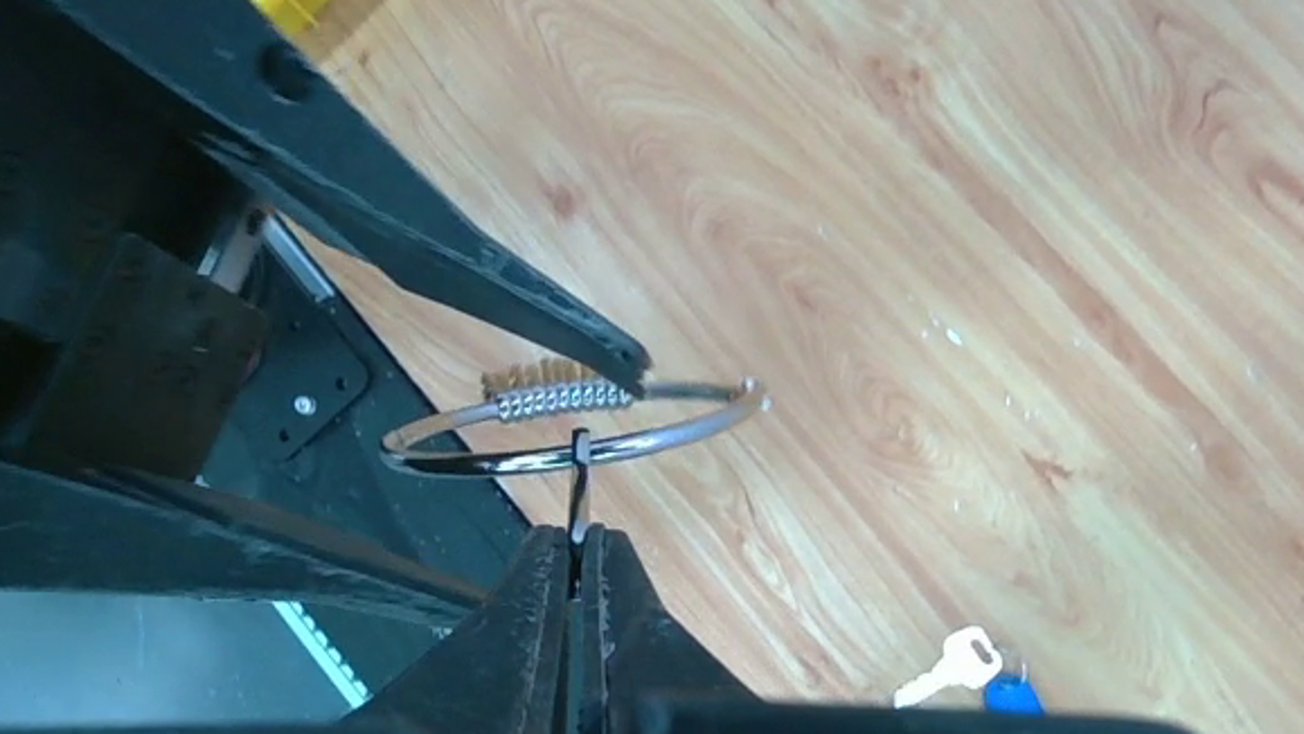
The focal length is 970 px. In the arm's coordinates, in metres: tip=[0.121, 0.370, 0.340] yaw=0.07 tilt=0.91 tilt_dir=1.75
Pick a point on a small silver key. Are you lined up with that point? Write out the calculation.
Small silver key: at (969, 665)
Going straight down, the gripper lands at: (665, 479)
Gap right in the picture ≈ 0.140 m
Gap up in the picture ≈ -0.086 m
Picture right, in the arm's axes = (cos(yaw), sin(yaw)) = (cos(0.07), sin(0.07)) = (0.998, 0.070)
Picture up, in the arm's axes = (-sin(yaw), cos(yaw)) = (-0.070, 0.998)
Move = gap right * picture right + gap up * picture up = 0.140 * (0.998, 0.070) + (-0.086) * (-0.070, 0.998) = (0.146, -0.076) m
Goal = tip + move = (0.121, 0.370) + (0.146, -0.076) = (0.267, 0.294) m
Length of the move = sqrt(0.146^2 + (-0.076)^2) = 0.165 m
Lined up (within 0.02 m)? 0.165 >= 0.02, so no
